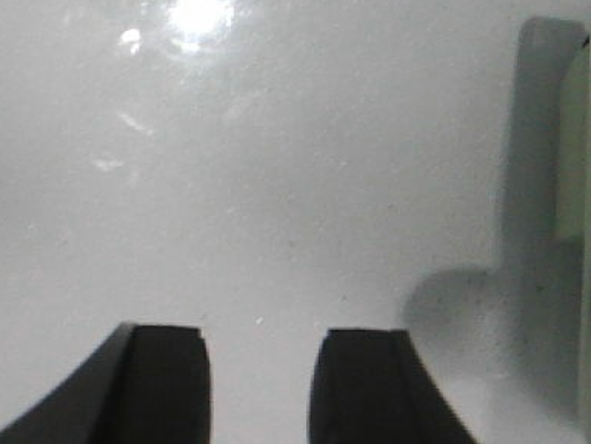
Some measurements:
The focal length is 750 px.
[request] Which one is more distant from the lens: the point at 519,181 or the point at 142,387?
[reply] the point at 519,181
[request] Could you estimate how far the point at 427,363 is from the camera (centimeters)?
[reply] ~33.3 cm
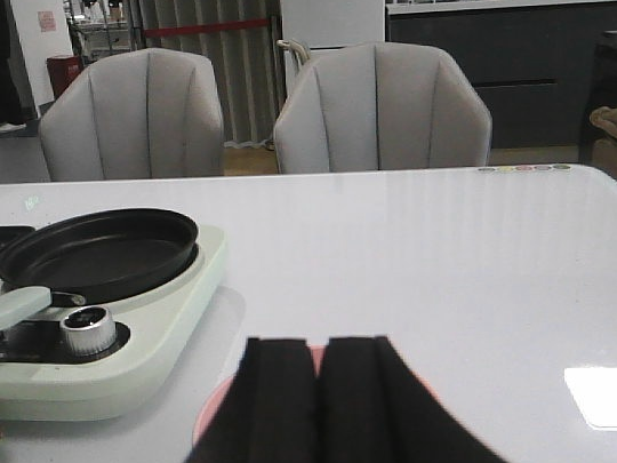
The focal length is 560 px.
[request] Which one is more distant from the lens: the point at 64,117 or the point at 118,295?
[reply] the point at 64,117
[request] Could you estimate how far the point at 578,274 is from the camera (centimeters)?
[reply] ~55.7 cm
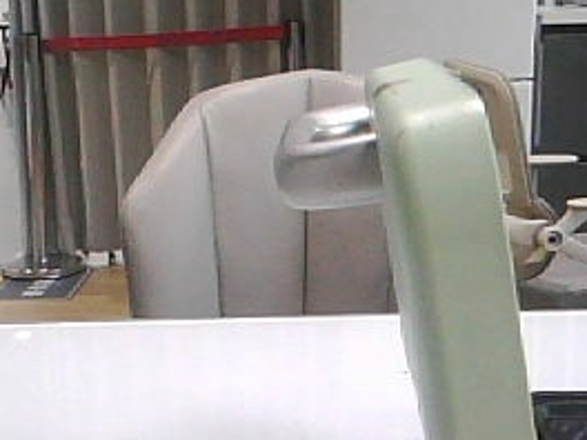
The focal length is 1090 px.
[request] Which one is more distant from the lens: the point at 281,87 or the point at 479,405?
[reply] the point at 281,87
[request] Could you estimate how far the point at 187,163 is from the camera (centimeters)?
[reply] ~145.9 cm
